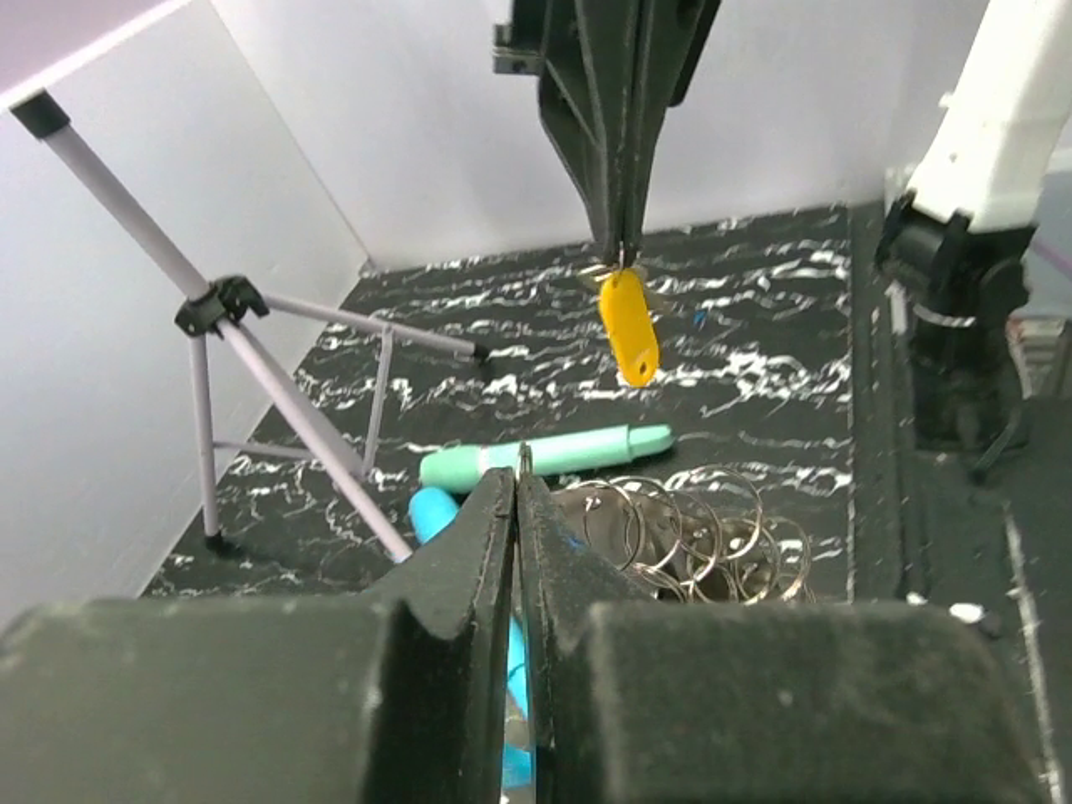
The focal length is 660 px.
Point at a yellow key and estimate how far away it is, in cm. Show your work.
Location: (623, 309)
Edge pixels: (608, 333), (650, 323)
Size in pixels = √((650 - 608)² + (333 - 323)²) = 43 px
Actual size ≈ 1.7 cm
Distance = focal length · actual size / size in pixels = 660 · 1.7 / 43 = 26.1 cm
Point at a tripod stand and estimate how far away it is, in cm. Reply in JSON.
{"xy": [218, 305], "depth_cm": 49.3}
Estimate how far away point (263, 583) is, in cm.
65.8
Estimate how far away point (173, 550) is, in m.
0.751
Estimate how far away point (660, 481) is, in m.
0.563
